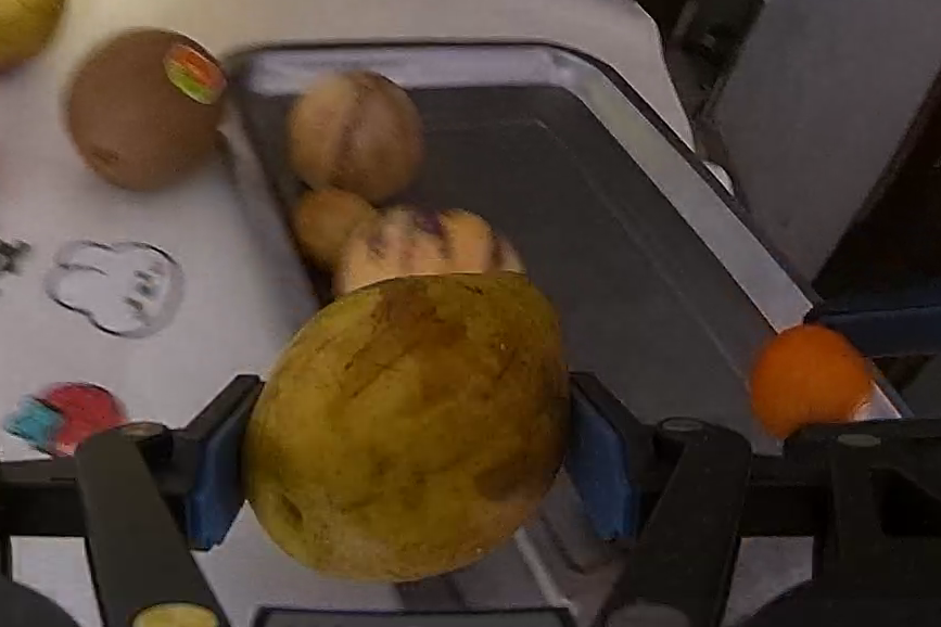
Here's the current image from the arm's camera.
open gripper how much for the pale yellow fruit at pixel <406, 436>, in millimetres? around 52 millimetres
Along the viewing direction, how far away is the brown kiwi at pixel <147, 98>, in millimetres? around 243 millimetres
